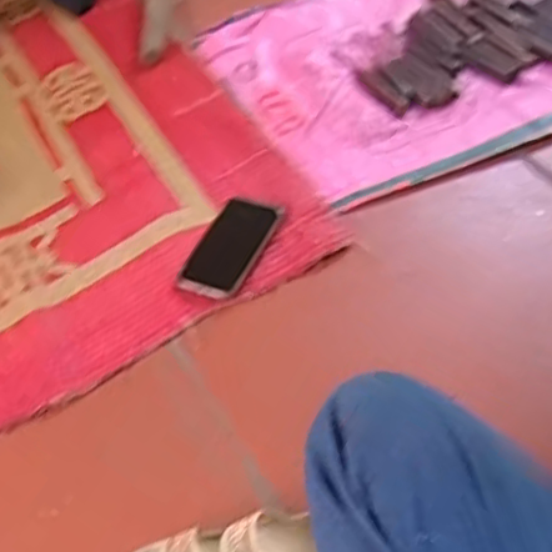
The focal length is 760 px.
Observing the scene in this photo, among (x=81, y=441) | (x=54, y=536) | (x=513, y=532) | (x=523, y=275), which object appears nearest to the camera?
(x=513, y=532)

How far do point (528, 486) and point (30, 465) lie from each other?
1.529 feet

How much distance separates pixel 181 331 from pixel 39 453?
0.660 feet

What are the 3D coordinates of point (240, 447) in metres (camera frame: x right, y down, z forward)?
(-0.036, 0.171, 0.743)

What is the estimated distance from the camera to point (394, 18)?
1.217m

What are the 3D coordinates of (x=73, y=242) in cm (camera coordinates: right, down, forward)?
(-25.0, -4.1, 91.9)

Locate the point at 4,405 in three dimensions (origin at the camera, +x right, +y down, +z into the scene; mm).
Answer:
(-282, 134, 762)

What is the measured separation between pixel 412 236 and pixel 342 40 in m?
0.425

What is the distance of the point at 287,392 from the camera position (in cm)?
78.9

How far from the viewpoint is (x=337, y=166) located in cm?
97.8

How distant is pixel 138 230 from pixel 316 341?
0.273m

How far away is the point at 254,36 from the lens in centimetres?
115.4

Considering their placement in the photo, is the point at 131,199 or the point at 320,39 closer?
the point at 131,199

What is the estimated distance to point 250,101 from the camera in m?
1.064

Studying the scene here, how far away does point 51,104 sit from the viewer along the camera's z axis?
3.640ft

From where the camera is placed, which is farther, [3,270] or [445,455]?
[3,270]

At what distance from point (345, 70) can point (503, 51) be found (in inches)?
8.71

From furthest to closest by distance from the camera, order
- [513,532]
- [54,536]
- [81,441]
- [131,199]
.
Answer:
[131,199] > [81,441] > [54,536] > [513,532]

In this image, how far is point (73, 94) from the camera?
111.6 centimetres

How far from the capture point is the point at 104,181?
3.246 ft

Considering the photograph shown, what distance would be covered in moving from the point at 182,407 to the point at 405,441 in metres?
0.351

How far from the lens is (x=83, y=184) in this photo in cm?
98.7

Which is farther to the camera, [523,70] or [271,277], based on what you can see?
[523,70]
